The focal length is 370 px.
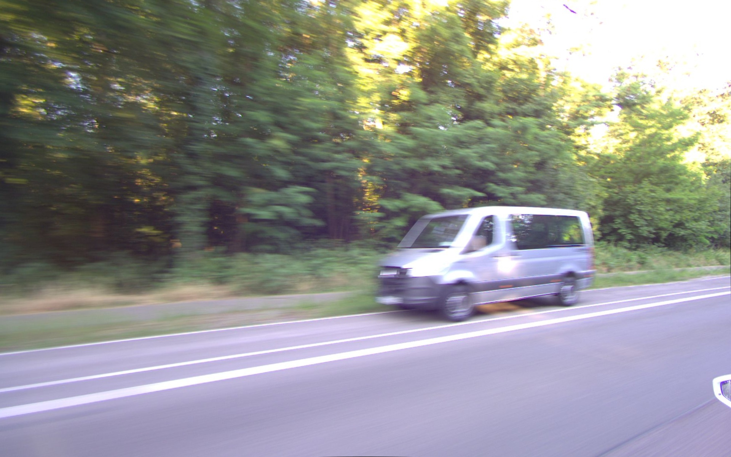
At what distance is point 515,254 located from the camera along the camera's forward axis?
8.22m

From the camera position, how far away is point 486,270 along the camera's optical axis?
304 inches

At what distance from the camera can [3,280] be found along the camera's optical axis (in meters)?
9.97

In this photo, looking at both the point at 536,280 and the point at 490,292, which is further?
the point at 536,280

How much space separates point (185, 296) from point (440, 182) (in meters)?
12.0

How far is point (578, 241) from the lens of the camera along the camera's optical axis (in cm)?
956

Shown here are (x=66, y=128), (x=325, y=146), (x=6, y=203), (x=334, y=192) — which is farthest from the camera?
(x=334, y=192)

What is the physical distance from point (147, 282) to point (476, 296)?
9.39 meters

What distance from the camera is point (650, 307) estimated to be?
851cm

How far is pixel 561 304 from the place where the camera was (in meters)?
8.93

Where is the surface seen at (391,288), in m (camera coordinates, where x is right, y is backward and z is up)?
(0.47, -7.60, -1.12)

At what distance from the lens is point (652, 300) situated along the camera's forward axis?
9585mm

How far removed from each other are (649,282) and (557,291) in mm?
7977

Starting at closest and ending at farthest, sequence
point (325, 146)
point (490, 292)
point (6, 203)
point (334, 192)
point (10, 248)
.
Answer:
point (490, 292), point (6, 203), point (10, 248), point (325, 146), point (334, 192)

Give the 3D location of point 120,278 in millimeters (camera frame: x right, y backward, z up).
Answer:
(-6939, -10484, -1275)

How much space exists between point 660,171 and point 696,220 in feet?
16.1

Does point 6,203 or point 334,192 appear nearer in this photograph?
point 6,203

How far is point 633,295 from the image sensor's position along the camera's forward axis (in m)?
10.4

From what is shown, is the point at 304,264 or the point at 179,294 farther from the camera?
the point at 304,264

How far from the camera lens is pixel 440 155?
16599 millimetres

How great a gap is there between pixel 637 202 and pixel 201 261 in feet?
84.6

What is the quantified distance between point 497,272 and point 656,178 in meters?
25.5

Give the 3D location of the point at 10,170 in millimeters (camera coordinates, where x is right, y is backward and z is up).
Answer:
(-9408, -9860, 1539)
